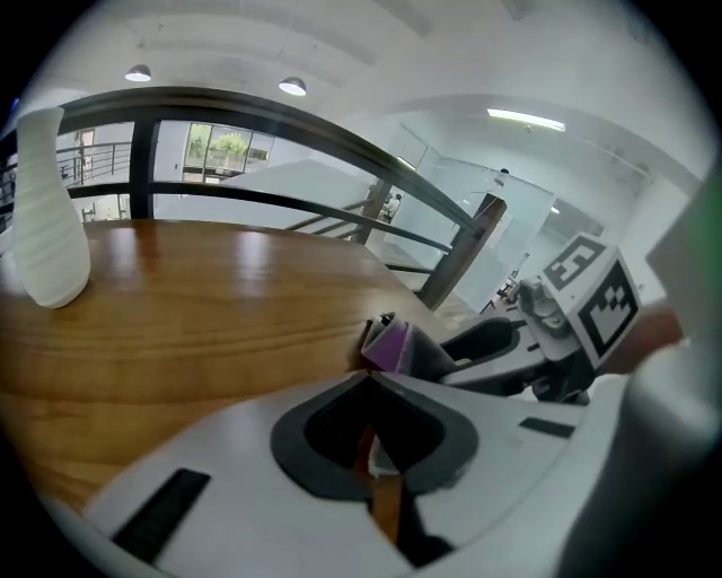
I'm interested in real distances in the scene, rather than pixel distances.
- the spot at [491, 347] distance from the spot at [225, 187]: 61.1 cm
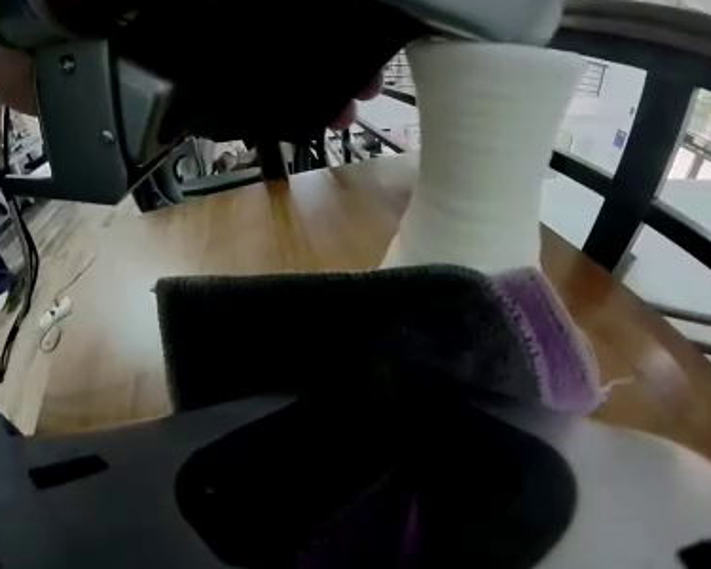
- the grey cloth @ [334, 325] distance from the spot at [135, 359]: 24.8 cm
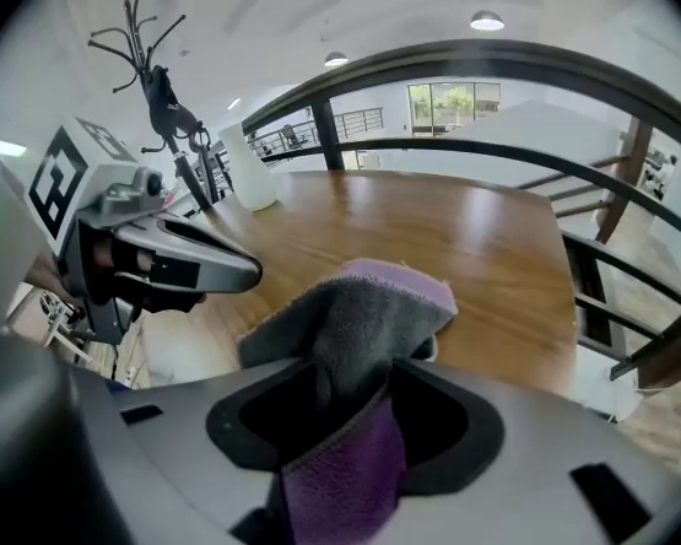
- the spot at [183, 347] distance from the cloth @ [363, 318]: 23.6 cm
